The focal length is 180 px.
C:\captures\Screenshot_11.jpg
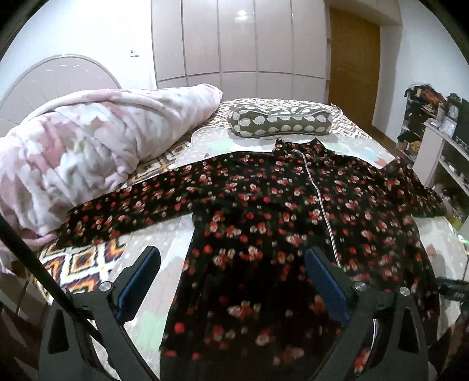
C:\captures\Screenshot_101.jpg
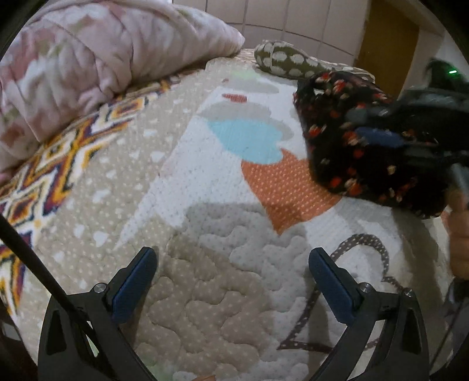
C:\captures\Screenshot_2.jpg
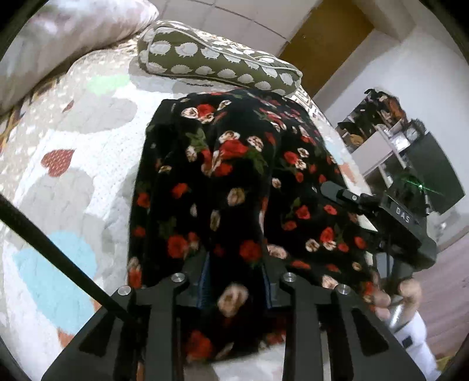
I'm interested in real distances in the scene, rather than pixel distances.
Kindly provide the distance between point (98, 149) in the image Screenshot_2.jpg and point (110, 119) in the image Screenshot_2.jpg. Around 2.2 inches.
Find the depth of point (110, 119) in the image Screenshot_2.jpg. 7.2 inches, roughly.
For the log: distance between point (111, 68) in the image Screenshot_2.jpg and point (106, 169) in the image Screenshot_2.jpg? It's about 10.9 inches.
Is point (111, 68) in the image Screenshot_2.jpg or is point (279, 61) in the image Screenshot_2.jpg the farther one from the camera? Point (279, 61) in the image Screenshot_2.jpg is further.
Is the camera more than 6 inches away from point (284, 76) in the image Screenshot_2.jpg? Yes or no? Yes.
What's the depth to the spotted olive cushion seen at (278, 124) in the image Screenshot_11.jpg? 23.7 inches, roughly.
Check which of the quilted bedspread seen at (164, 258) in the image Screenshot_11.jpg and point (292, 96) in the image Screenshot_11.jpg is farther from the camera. Point (292, 96) in the image Screenshot_11.jpg is the farther one.
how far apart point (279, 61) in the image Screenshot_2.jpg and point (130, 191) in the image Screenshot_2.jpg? Around 18.1 inches, point to point.
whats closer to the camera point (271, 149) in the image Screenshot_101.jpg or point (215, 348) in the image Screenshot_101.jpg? Going with point (215, 348) in the image Screenshot_101.jpg.
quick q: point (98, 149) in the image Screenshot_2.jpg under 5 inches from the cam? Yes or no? No.
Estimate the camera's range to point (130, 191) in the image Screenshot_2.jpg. Somewhere near 6.2 inches.
